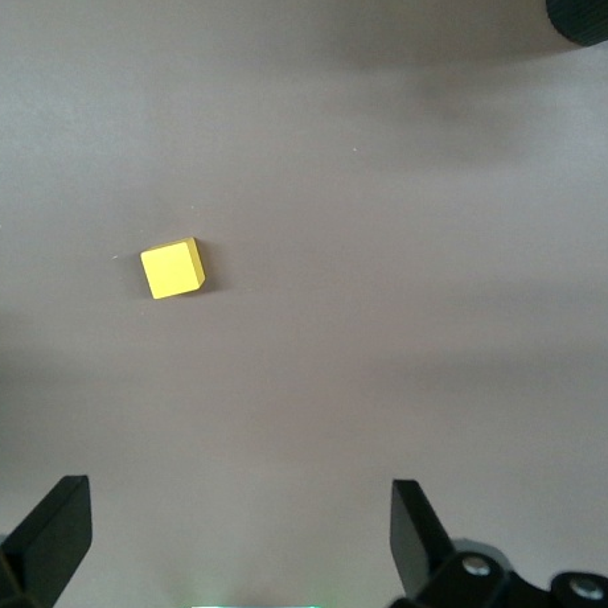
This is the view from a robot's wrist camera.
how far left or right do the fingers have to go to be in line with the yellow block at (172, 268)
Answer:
Close to 9.3 cm to the left.
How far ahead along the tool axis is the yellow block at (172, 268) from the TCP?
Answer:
Approx. 36.0 cm.
